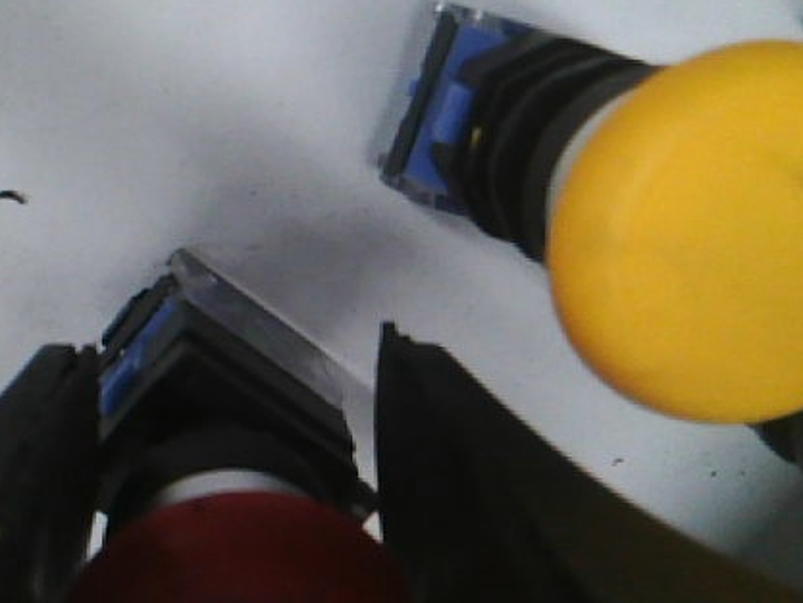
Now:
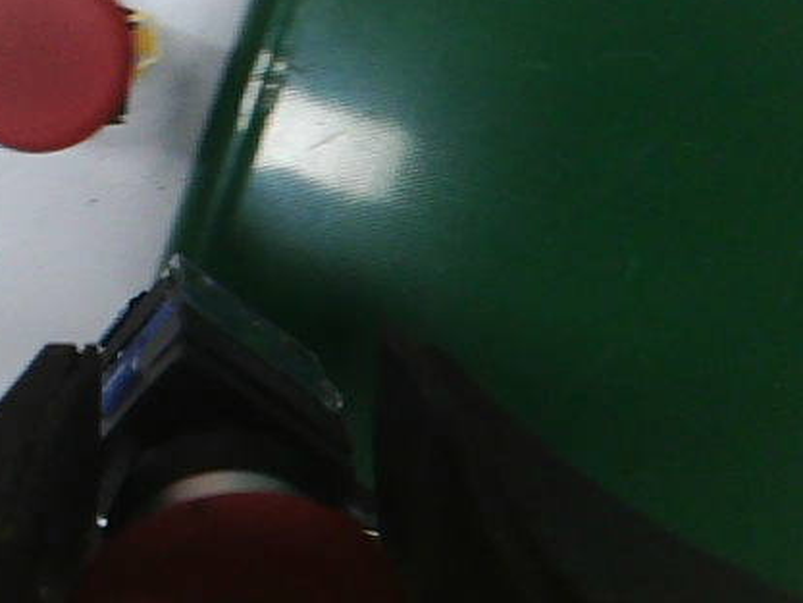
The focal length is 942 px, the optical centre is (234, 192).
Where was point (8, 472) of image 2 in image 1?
on the gripper
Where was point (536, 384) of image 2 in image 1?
out of view
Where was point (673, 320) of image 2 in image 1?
out of view
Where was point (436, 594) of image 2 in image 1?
on the gripper
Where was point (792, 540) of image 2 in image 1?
out of view
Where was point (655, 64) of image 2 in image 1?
out of view
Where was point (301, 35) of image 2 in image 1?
out of view
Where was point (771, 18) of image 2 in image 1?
out of view
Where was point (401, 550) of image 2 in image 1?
on the gripper
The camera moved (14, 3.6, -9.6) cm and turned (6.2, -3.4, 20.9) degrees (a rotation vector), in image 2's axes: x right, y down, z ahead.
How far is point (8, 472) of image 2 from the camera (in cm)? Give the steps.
In image 1: it moves with the camera, so can't triangulate
Estimated depth: about 8.8 cm
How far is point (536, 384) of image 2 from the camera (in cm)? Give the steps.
In image 1: out of view, so can't triangulate
Estimated depth: about 21.0 cm
